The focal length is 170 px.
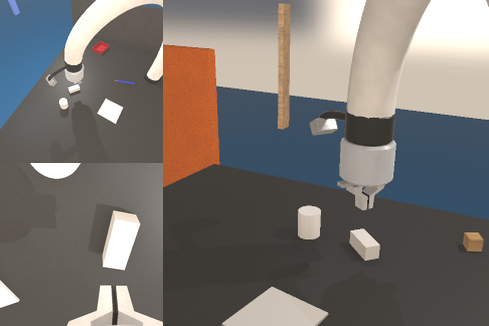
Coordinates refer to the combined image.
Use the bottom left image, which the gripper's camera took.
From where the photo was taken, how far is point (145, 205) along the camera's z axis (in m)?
0.180

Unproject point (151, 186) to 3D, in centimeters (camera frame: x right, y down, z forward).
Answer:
(7.0, -5.8, 16.9)

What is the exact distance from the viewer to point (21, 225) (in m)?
0.206

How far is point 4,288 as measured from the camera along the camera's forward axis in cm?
25.7

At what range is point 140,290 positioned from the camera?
244 mm

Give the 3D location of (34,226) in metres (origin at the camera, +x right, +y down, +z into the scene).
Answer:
(-0.053, -0.021, 0.206)

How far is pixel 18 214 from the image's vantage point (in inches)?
7.86

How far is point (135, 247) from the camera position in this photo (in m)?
0.208

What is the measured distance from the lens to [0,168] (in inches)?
6.94

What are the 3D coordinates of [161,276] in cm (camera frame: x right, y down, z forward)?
(10.9, 4.3, 22.8)

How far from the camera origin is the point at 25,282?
254 millimetres

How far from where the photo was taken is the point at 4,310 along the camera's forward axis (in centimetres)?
28.9
